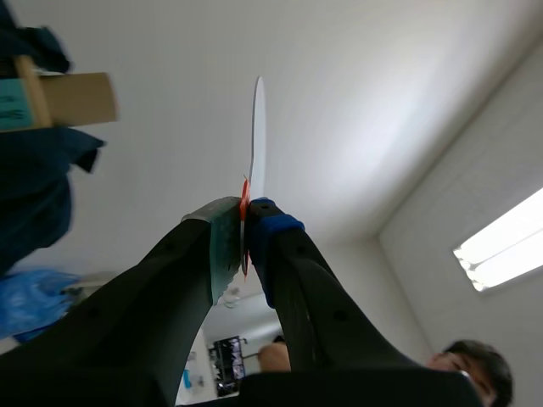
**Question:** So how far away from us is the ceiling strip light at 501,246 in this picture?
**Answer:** 151.7 cm

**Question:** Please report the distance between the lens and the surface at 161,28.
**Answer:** 88.2 cm

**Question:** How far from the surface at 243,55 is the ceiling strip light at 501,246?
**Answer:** 140.6 cm

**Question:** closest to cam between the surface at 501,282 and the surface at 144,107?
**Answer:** The surface at 144,107

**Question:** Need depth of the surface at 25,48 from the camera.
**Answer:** 43.6 cm

